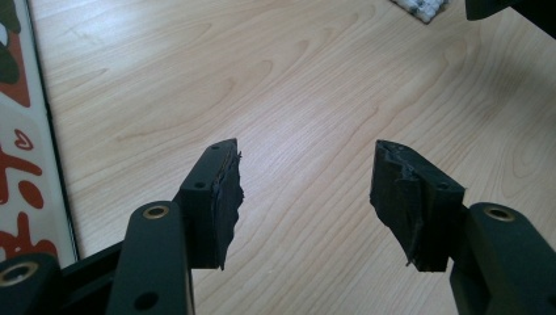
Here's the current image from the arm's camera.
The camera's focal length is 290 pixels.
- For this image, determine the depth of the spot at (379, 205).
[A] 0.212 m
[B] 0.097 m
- B
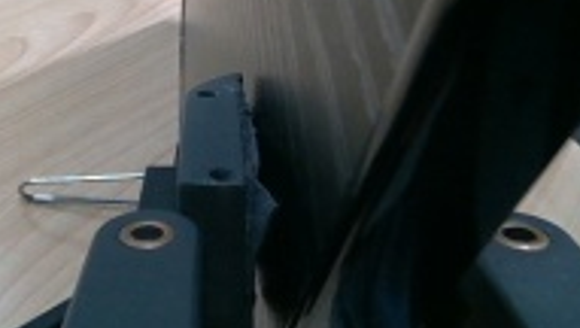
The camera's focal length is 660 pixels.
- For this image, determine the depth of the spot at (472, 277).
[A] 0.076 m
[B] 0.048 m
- A
